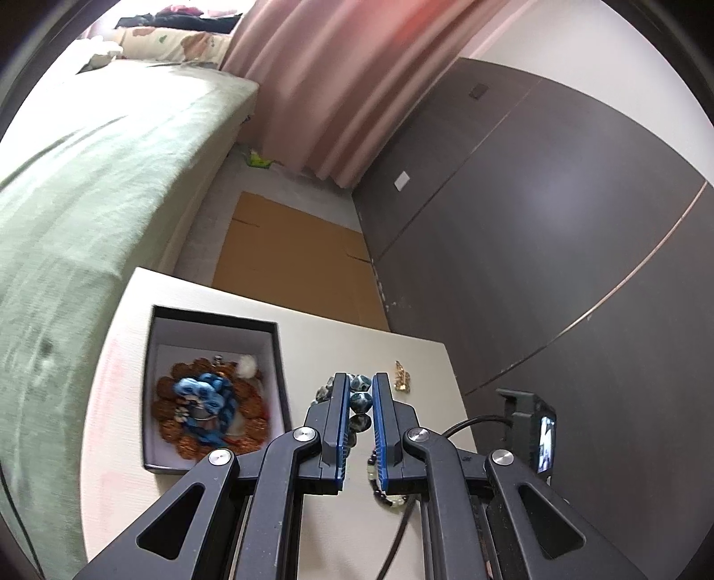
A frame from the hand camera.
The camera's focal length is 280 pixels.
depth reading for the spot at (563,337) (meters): 0.517
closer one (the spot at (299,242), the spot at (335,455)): spot at (335,455)
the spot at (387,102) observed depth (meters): 1.139
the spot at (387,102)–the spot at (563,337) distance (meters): 1.354
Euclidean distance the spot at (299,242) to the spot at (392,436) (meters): 1.094
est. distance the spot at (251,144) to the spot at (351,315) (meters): 1.102
